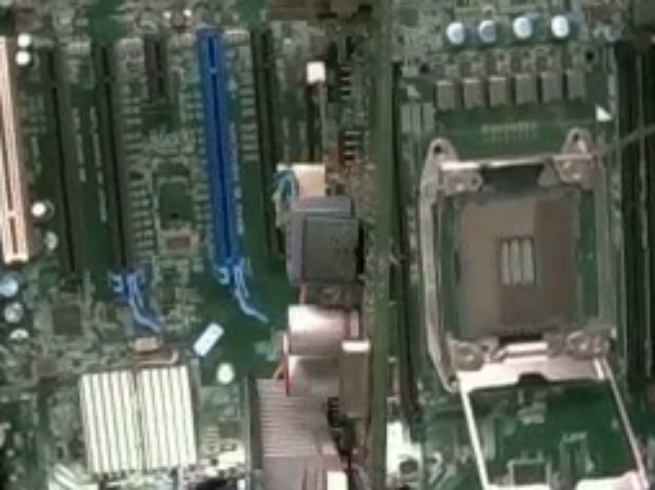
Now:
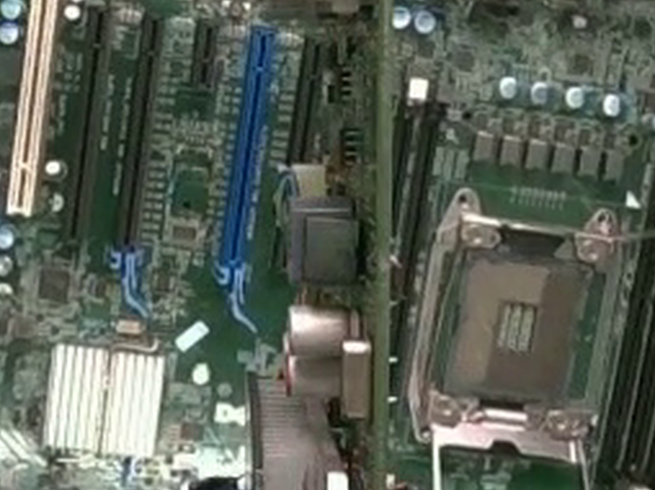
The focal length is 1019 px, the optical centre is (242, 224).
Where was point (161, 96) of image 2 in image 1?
[126, 118]
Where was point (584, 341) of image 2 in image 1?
[586, 259]
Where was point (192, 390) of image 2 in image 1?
[220, 391]
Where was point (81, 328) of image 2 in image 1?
[101, 355]
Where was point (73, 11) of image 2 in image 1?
[24, 56]
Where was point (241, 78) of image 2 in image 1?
[198, 83]
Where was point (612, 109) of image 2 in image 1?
[561, 30]
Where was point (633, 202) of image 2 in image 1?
[603, 115]
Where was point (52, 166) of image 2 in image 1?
[38, 207]
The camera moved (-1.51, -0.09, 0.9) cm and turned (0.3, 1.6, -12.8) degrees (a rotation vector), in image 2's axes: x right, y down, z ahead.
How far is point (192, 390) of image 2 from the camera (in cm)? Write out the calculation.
In image 1: (220, 391)
Lens distortion: small
Without the rotation = (220, 391) rotated by (-0.3, -1.6, 12.8) degrees = (155, 384)
Disparity in x = 155 - 192 = -37 px
Pixels from centre = 155 - 242 = -87 px
Depth = (focal length * move right - pixels from centre * move ahead) / disparity = (1019 * (-1.51) - (-87) * 0.9) / (-37) = (-1538.69 - (-78.3)) / (-37) = -1460.39 / (-37) = 39.5 cm
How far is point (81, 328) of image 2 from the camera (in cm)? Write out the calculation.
In image 1: (101, 355)
Lens distortion: small
Without the rotation = (101, 355) rotated by (-0.3, -1.6, 12.8) degrees = (46, 323)
Disparity in x = 46 - 81 = -35 px
Pixels from centre = 46 - 242 = -196 px
Depth = (focal length * move right - pixels from centre * move ahead) / disparity = (1019 * (-1.51) - (-196) * 0.9) / (-35) = (-1538.69 - (-176.4)) / (-35) = -1362.29 / (-35) = 38.9 cm
